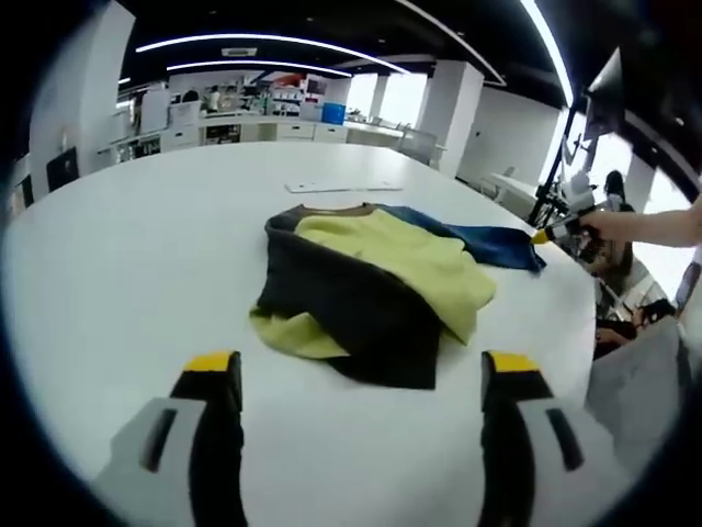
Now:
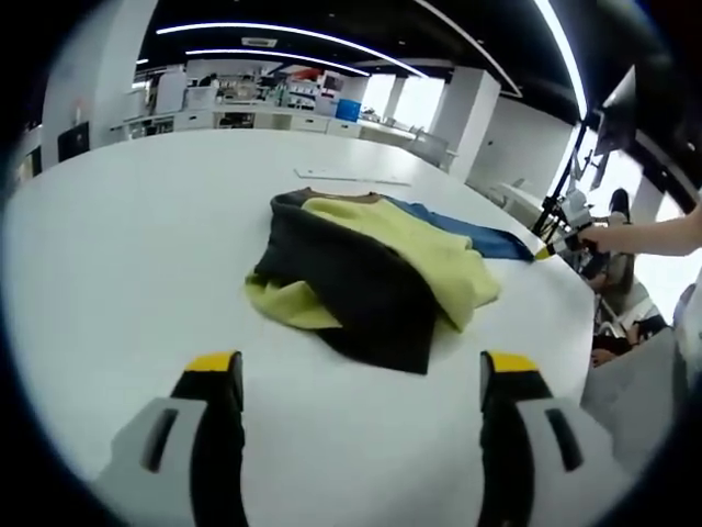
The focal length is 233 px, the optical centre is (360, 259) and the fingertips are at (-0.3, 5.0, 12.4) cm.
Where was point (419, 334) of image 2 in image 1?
[425, 351]
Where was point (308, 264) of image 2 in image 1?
[309, 292]
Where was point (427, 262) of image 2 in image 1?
[423, 274]
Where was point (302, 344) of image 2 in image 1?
[311, 372]
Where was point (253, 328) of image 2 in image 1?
[262, 359]
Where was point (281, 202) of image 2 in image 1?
[275, 227]
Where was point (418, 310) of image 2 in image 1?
[420, 324]
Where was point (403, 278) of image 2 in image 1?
[401, 293]
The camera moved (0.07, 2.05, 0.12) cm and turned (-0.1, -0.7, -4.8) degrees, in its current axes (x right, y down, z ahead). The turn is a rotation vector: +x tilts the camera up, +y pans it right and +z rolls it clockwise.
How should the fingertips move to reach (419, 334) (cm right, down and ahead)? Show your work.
In image 1: (425, 351)
Lens distortion: too large to triangulate
Depth ≈ 17.9 cm
Right of the camera ≈ 4.9 cm
Down from the camera ≈ 6.1 cm
Offset = (right, down, depth) − fingertips = (4.9, 6.1, 17.9) − (-0.3, 5.0, 12.4) = (5.2, 1.1, 5.5) cm
Between the fingers? no
